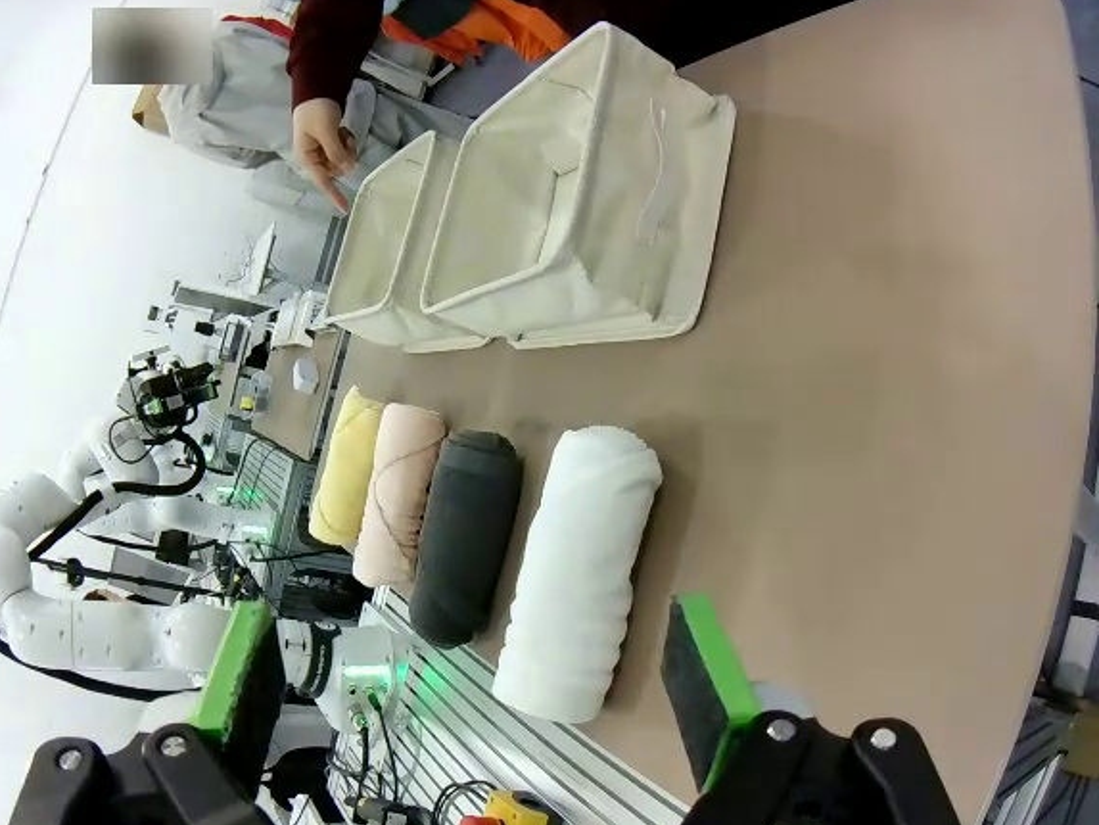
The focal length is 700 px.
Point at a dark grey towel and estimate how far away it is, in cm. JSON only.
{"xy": [478, 472], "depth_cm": 63.3}
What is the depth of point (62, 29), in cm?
386.9
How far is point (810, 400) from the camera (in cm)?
40.9
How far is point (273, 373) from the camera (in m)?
2.705
